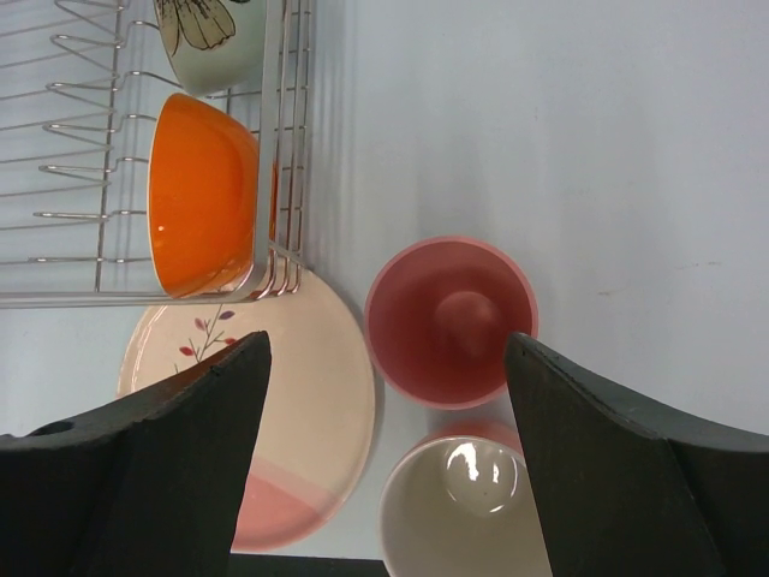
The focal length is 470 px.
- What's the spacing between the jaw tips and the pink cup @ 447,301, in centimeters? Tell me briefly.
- The Euclidean distance from the gripper fingertips to the pink cup @ 447,301 is 16.7 cm.
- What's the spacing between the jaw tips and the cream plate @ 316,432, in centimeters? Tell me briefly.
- The Euclidean distance from the gripper fingertips to the cream plate @ 316,432 is 20.0 cm.
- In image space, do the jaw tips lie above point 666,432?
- Yes.
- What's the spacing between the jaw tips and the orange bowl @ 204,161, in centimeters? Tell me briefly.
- The Euclidean distance from the gripper fingertips to the orange bowl @ 204,161 is 15.2 cm.
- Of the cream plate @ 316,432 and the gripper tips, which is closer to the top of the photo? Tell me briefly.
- The gripper tips are closer to the top edge than the cream plate @ 316,432.
